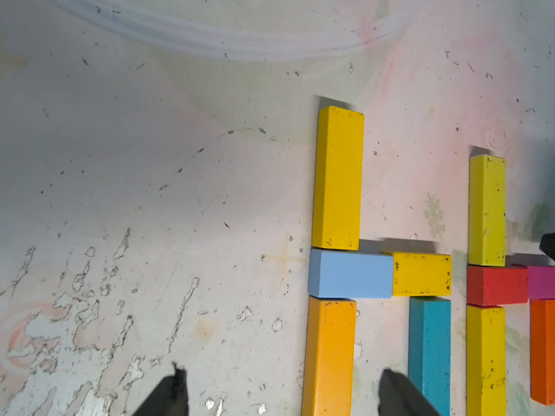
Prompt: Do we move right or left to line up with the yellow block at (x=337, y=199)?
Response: right

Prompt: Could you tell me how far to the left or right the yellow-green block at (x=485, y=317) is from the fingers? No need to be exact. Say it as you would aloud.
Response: seventeen centimetres right

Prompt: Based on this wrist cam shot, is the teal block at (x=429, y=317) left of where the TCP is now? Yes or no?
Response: no

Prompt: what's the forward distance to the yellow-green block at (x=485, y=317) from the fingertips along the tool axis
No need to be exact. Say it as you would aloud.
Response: fourteen centimetres

